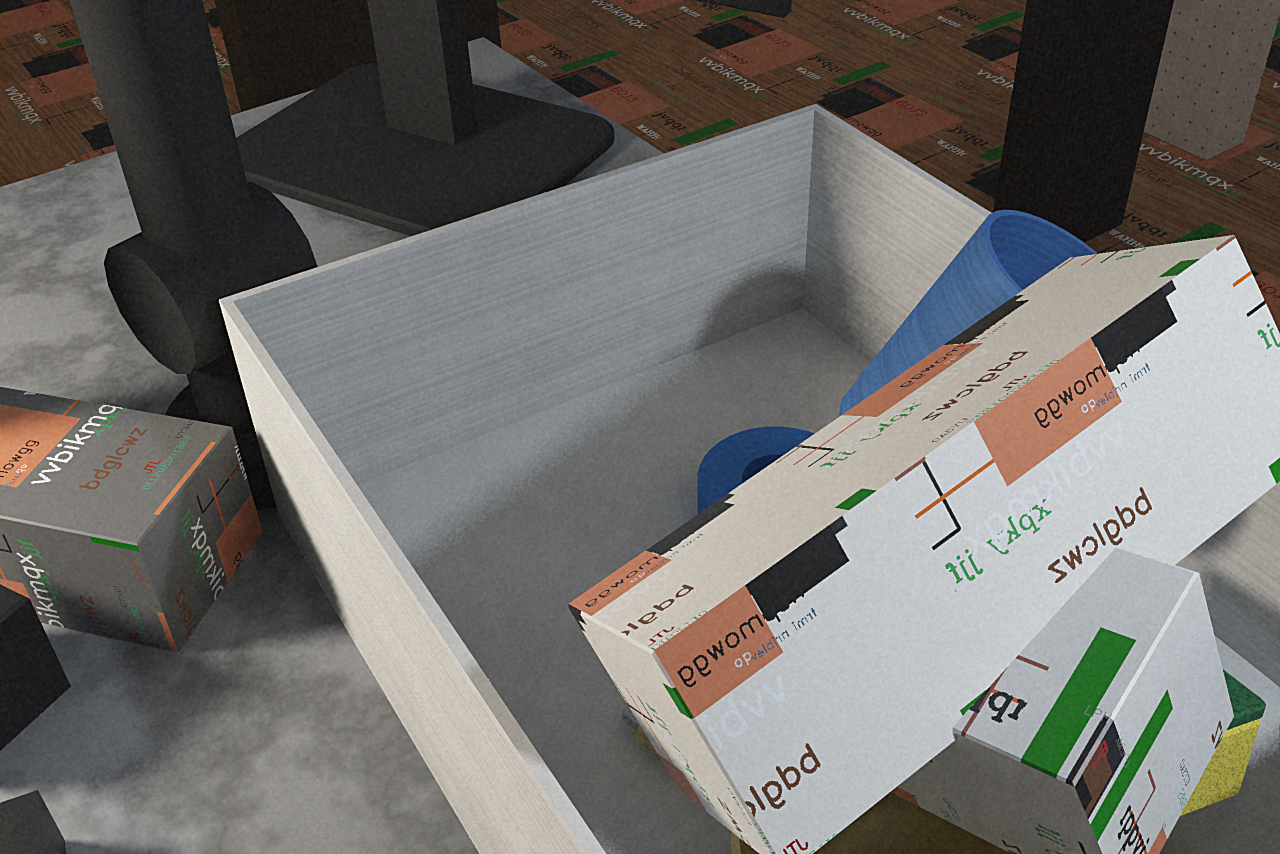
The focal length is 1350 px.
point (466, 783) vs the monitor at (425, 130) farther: the monitor at (425, 130)
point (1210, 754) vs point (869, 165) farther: point (869, 165)
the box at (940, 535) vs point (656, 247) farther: point (656, 247)
